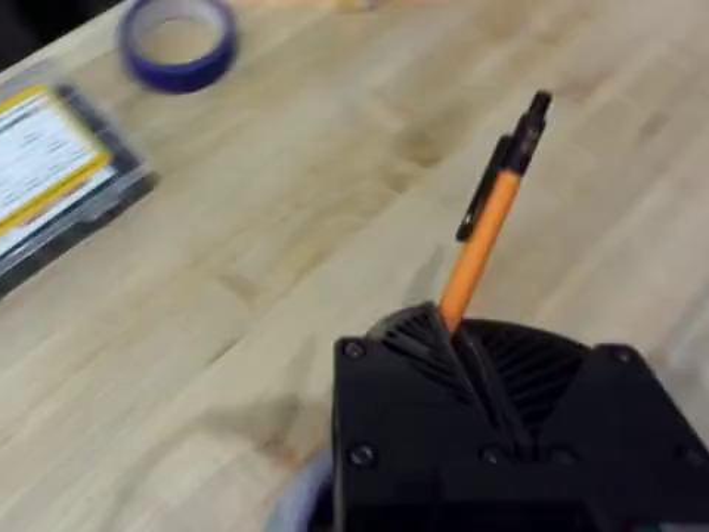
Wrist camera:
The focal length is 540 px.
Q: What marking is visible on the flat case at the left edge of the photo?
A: A white label with a yellow border
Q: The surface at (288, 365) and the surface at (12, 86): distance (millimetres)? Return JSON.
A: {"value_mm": 287}
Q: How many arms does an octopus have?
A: Eight arms
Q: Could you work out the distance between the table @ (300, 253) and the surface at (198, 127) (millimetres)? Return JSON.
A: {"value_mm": 136}
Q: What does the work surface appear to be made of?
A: The surface appears to be made of light-coloured wood.
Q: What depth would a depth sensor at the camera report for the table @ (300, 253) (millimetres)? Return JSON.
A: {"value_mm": 397}
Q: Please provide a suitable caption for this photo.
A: A robotic gripper holds an orange and black pen above a tabletop.
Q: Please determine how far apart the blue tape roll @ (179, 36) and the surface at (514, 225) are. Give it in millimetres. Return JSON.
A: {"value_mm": 321}
